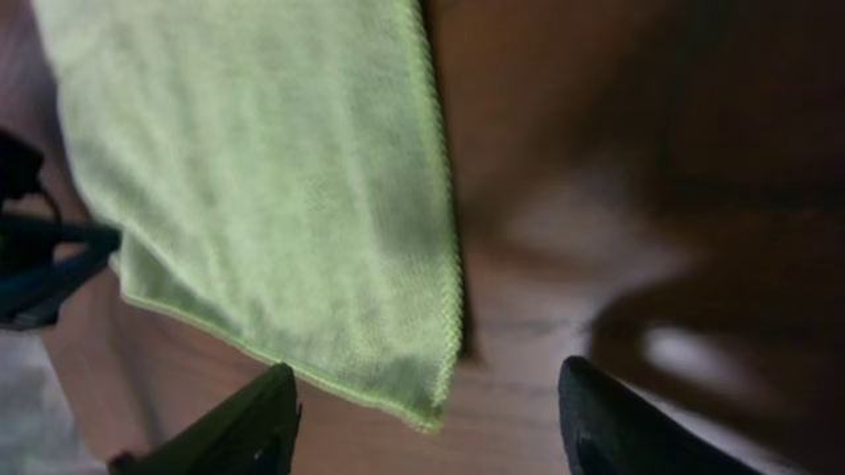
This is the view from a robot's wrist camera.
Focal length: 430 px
the green cloth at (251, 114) lateral displacement from the fingertips: Left 0.063 m
gripper advance to level with the green cloth: 0.091 m
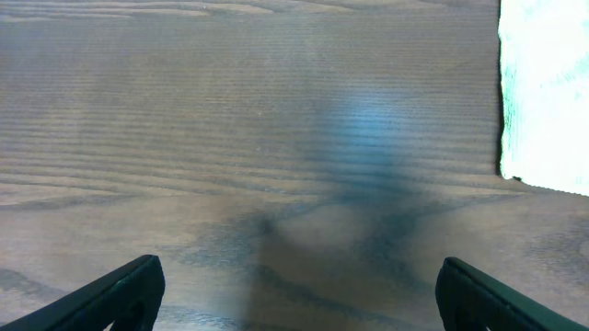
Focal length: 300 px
the green cloth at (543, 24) lateral displacement from the fingertips: Right 0.211 m
gripper advance to level with the green cloth: 0.211 m
